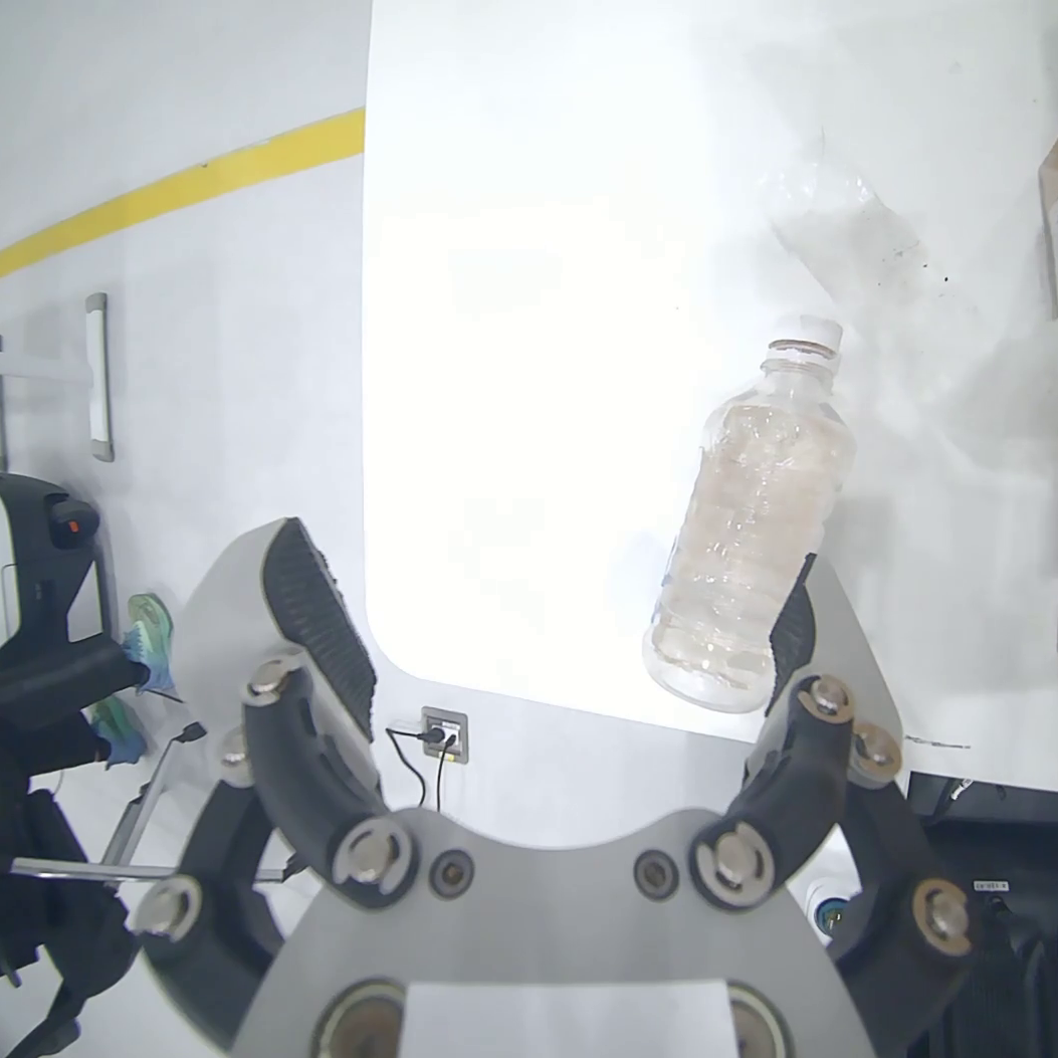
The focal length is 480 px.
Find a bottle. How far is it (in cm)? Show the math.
Pixel: (775, 447)
Opposite edges: (689, 700), (822, 319)
Size in the image = sqrt((822 - 689)**2 + (700 - 319)**2) = 404 px
True size ~ 17.9 cm
Distance from the camera = focal length * true size / size in the image = 480 * 17.9 / 404 = 21.3 cm
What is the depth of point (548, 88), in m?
0.27
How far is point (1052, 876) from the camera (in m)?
0.50
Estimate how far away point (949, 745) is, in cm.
23.9
